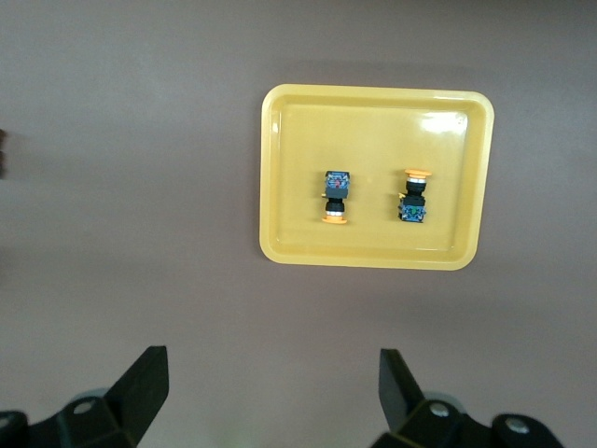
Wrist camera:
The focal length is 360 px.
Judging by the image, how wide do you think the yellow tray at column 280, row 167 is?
~33.3 cm
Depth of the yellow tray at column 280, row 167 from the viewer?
~56.1 cm
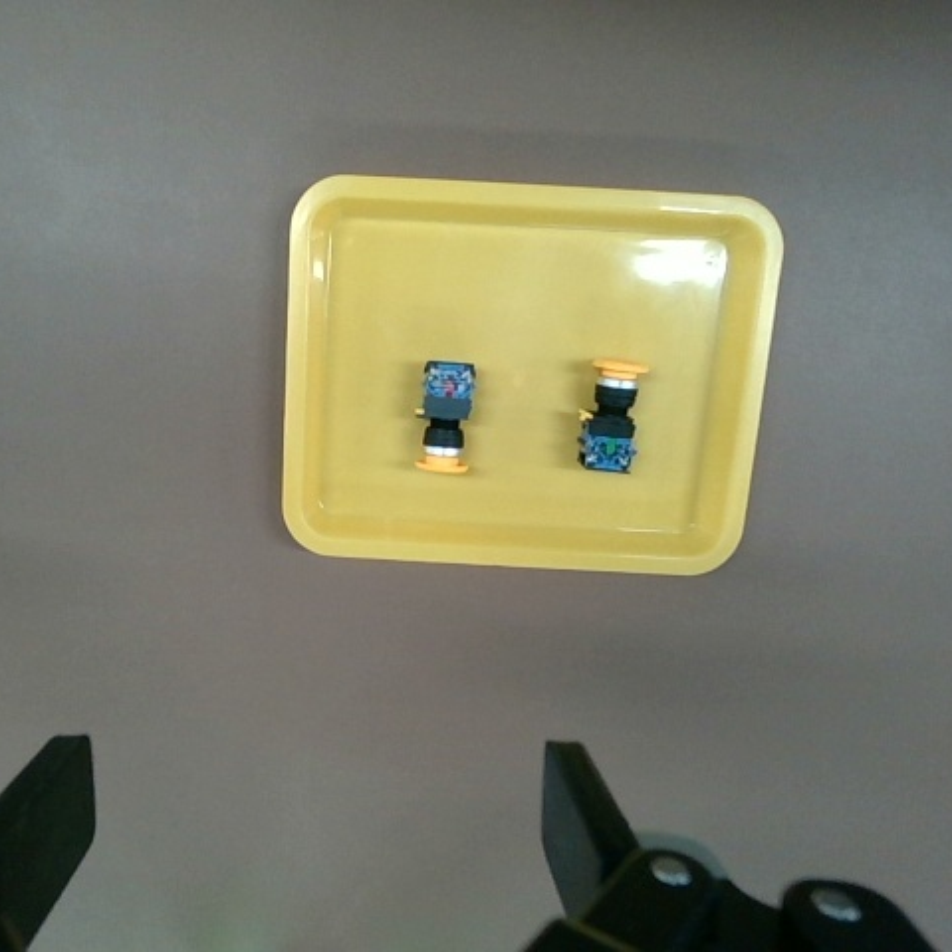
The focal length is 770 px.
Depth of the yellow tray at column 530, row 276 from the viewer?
~54.8 cm
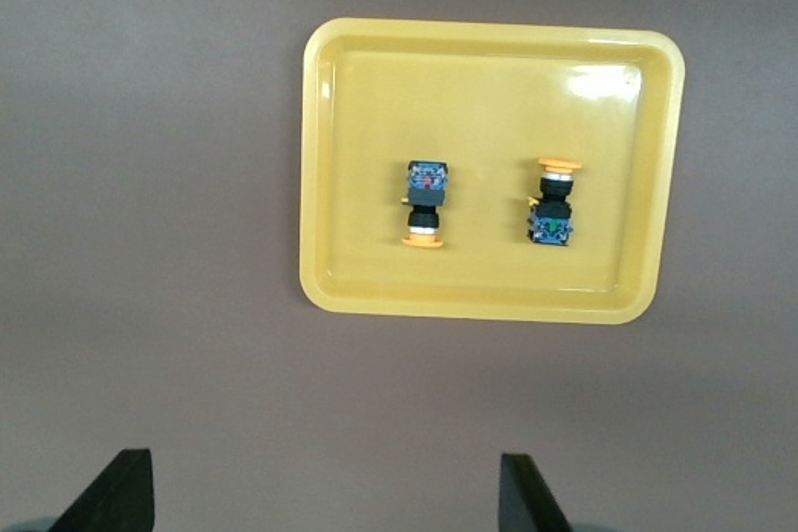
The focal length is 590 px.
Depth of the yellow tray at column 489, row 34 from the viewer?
~51.8 cm
